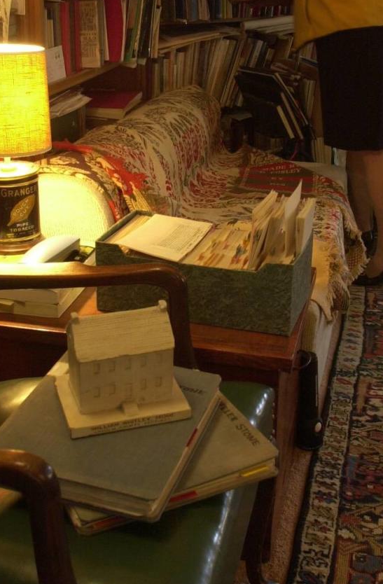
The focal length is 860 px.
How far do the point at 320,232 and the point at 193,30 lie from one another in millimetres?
1560

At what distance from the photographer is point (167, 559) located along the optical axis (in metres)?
1.14

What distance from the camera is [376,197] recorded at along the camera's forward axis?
9.79 ft

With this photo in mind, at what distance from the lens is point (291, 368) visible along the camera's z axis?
1547 millimetres

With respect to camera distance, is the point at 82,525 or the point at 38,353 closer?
the point at 82,525

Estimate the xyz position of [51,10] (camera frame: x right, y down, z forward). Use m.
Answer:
(-0.40, -0.81, 2.42)

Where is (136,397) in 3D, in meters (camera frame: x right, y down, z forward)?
(-0.08, 0.15, 1.26)

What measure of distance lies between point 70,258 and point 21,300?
0.18 metres

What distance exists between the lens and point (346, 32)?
2.73 m

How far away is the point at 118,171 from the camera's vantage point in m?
2.15

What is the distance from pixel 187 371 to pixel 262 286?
0.84 feet

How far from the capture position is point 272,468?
1.26m

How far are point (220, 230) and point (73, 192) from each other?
45 cm

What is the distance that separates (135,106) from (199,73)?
64 cm

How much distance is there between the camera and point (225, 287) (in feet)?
5.22

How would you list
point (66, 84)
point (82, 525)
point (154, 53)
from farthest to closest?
point (154, 53), point (66, 84), point (82, 525)

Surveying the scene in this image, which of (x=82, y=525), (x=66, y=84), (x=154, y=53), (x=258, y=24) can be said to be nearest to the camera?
(x=82, y=525)

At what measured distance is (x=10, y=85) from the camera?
5.56ft

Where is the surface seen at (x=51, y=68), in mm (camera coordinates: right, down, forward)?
(-382, -607, 2313)

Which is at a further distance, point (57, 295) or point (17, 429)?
point (57, 295)

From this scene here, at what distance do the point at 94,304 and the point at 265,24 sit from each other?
8.63 ft

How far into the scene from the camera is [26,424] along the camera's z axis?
1.27 m
